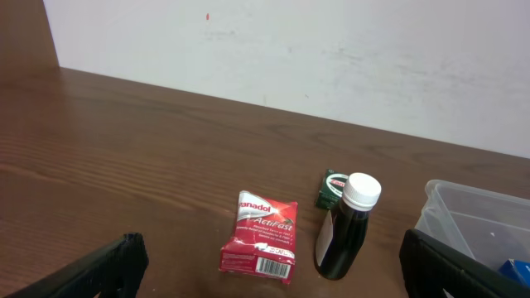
[INFO] Distance (the dark bottle at (x=343, y=231), the container at (x=475, y=218)): 16.3 centimetres
[INFO] less depth (the container at (x=475, y=218) vs the dark bottle): the dark bottle
[INFO] required jaw opening for the dark bottle: 3.8 centimetres
[INFO] lens-to-green Zam-Buk box distance: 35.2 centimetres
